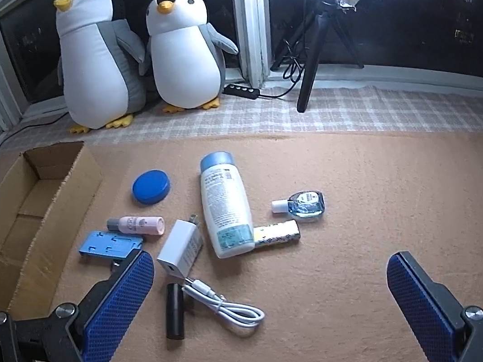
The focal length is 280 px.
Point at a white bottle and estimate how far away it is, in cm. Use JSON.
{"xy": [226, 209], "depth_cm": 27.0}
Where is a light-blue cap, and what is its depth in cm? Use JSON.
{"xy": [216, 158], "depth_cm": 33.4}
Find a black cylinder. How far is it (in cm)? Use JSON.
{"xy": [173, 299], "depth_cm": 22.0}
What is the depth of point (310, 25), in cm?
41.2
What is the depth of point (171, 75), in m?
0.417
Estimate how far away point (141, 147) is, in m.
0.405
